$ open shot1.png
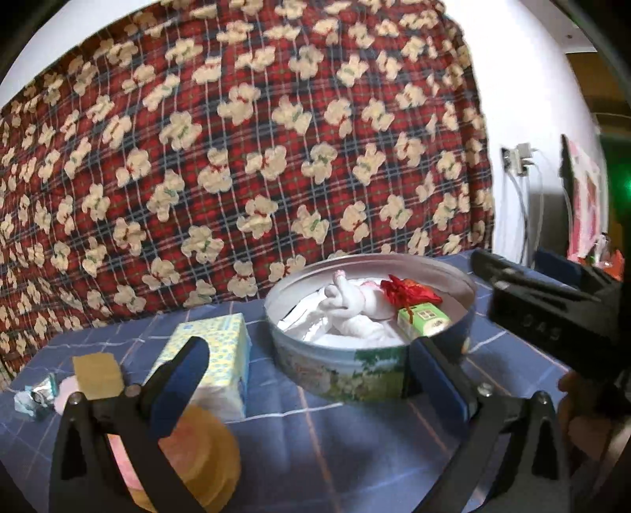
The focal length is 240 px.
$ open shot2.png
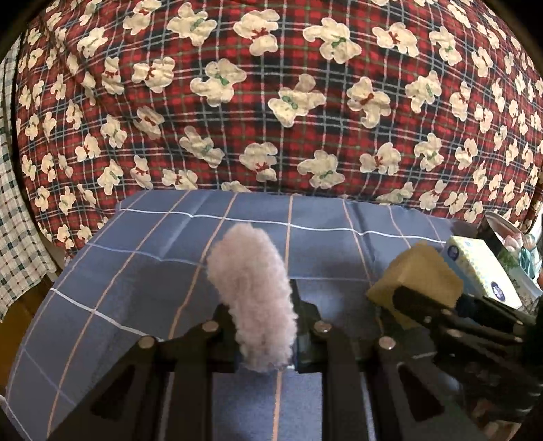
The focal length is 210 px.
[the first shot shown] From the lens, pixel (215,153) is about 34.7 cm away.
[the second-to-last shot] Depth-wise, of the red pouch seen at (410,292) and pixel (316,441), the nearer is pixel (316,441).
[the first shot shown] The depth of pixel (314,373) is 20.3 cm.
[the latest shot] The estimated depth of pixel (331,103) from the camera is 24.9 cm.
